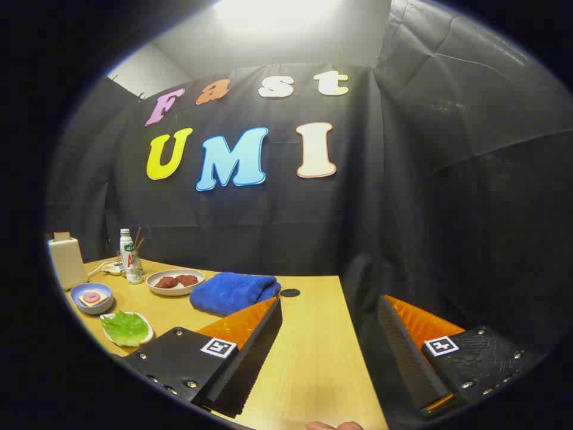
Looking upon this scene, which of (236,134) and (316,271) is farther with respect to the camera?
(236,134)

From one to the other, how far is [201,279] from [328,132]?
0.872m

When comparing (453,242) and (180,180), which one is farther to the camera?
(180,180)

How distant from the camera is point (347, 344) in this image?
0.836 feet

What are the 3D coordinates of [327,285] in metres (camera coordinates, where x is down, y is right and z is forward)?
(0.245, 0.117, 0.551)

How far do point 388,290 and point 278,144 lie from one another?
2.897 ft

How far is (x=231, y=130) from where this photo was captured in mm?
883

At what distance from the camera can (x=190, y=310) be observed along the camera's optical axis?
15.64 inches

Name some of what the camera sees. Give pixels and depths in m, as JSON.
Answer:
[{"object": "blue towel", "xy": [233, 292], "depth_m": 0.396}]

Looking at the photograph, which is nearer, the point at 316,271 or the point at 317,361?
the point at 317,361

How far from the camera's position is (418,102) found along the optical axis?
0.486 metres

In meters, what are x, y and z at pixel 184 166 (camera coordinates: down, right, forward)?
(-0.285, -0.543, 0.892)

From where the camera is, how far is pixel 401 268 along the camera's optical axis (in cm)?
60.8

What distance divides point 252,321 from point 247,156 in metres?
0.854

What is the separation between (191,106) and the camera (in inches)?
36.97

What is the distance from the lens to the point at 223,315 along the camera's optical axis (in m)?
0.367

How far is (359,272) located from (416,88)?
3.121 feet

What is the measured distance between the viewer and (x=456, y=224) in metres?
0.369
